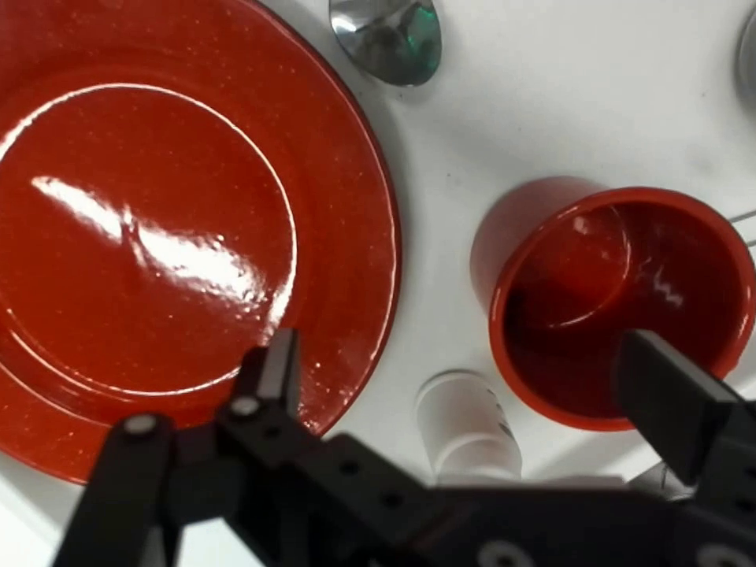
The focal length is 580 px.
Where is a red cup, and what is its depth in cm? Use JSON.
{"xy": [602, 261], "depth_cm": 27.0}
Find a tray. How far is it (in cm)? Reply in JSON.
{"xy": [581, 87], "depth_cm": 25.1}
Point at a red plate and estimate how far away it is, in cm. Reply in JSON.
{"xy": [122, 198], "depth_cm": 27.9}
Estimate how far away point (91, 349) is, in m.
0.303
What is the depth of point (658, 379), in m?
0.140
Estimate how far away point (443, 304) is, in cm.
28.6
